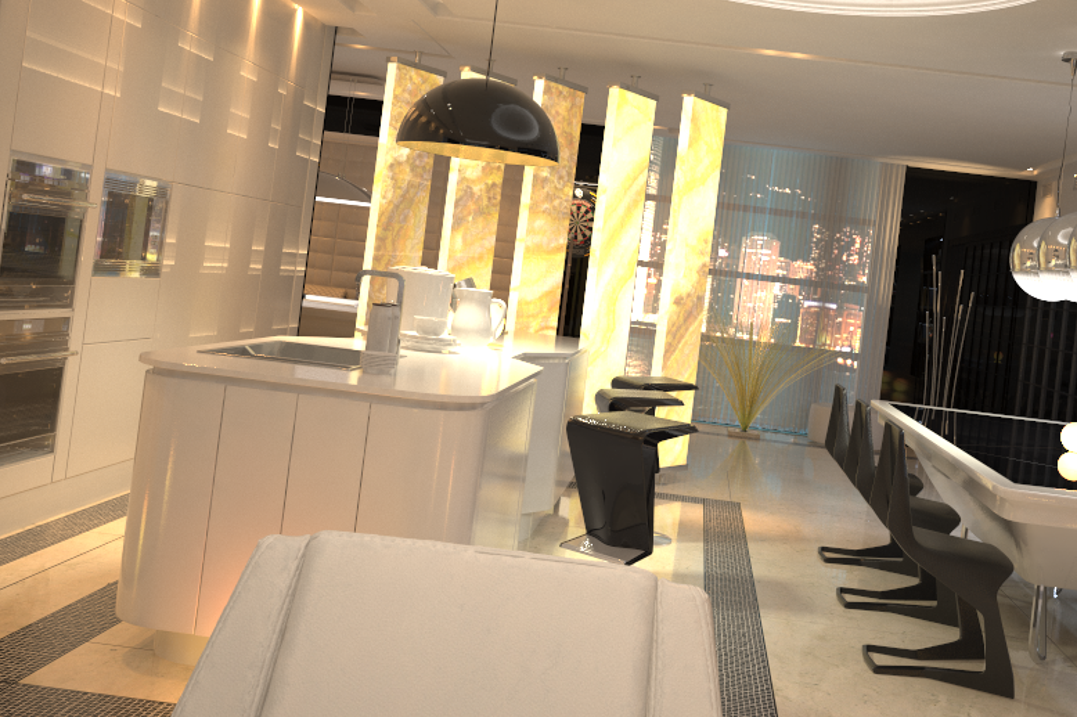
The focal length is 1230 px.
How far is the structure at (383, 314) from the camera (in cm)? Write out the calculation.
Edges: (380, 270), (380, 371)
Physical span ≈ 34.0 cm
Apparent span = 371 − 270 = 101 px
Distance = focal length × physical span ÷ apparent span = 1230 × 34.0 ÷ 101 = 414.1 cm
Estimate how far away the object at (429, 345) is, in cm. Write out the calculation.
Edges: (399, 342), (457, 343)
Physical span ≈ 23.5 cm
Apparent span = √((457 − 399)² + (343 − 342)²) = 58 px
Distance = focal length × physical span ÷ apparent span = 1230 × 23.5 ÷ 58 = 498.4 cm
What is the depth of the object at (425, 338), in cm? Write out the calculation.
Edges: (399, 336), (455, 338)
Physical span ≈ 22.5 cm
Apparent span = √((455 − 399)² + (338 − 336)²) = 56 px
Distance = focal length × physical span ÷ apparent span = 1230 × 22.5 ÷ 56 = 494.2 cm
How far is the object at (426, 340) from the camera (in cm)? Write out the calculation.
Edges: (400, 339), (457, 339)
Physical span ≈ 23.1 cm
Apparent span = 457 − 400 = 57 px
Distance = focal length × physical span ÷ apparent span = 1230 × 23.1 ÷ 57 = 498.5 cm
